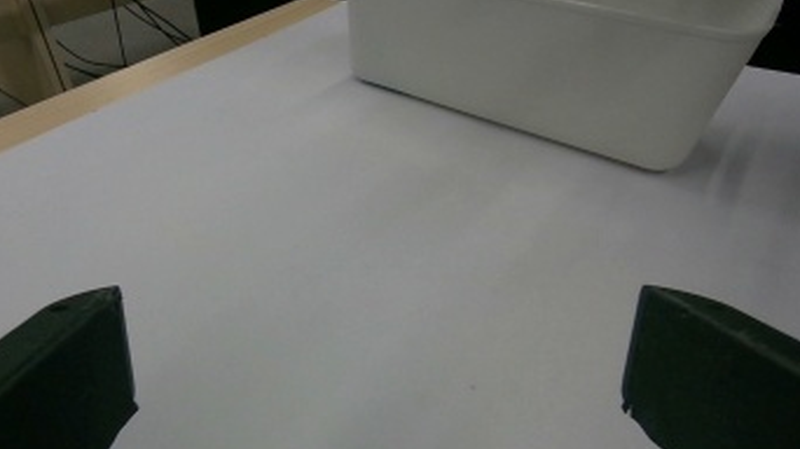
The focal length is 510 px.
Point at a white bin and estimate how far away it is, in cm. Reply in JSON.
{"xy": [600, 66], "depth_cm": 31.6}
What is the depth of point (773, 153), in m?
0.367
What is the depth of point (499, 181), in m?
0.340
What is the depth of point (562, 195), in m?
0.329
